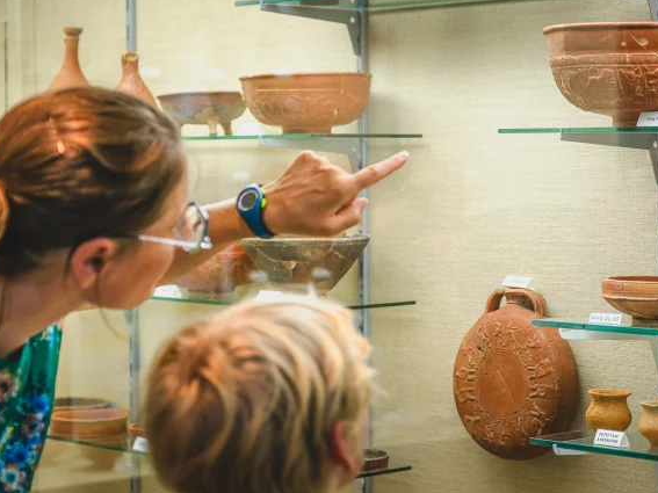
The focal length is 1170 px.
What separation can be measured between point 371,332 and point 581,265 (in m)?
0.67

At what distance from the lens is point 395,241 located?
3067 millimetres

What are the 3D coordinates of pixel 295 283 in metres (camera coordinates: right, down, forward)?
(-0.08, 0.09, 2.95)

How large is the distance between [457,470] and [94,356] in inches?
52.8

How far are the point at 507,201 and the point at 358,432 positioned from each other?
1.73 meters

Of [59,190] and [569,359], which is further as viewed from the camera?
[569,359]

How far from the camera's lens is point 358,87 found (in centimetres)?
290

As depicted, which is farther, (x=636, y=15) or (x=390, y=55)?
(x=390, y=55)

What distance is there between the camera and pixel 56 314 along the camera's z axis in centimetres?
145

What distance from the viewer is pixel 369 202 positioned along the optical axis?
309 cm

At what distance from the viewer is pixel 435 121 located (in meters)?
2.96

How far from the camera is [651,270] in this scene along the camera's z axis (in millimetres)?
2553

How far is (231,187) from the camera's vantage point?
3.37 metres

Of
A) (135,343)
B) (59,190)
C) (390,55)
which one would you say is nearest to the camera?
(59,190)

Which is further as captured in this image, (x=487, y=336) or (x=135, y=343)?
(x=135, y=343)

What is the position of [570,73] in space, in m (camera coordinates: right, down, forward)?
(0.49, -0.35, 2.38)

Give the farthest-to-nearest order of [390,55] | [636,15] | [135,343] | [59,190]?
[135,343], [390,55], [636,15], [59,190]

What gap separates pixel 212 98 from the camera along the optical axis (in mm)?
3091

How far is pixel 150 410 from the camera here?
3.85ft

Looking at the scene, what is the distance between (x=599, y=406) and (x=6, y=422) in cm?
139

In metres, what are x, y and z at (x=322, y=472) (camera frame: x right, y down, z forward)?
(-0.01, 0.22, 1.14)

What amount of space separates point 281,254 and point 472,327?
514 mm

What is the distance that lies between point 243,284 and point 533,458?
2.88ft
